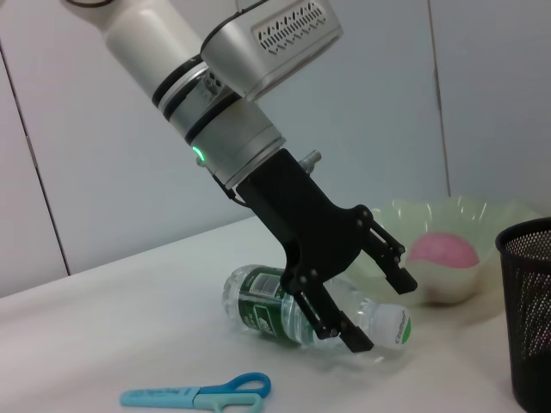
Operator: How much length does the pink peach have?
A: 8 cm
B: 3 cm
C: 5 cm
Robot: C
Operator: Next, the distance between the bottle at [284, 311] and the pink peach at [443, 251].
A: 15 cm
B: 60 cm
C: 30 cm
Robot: A
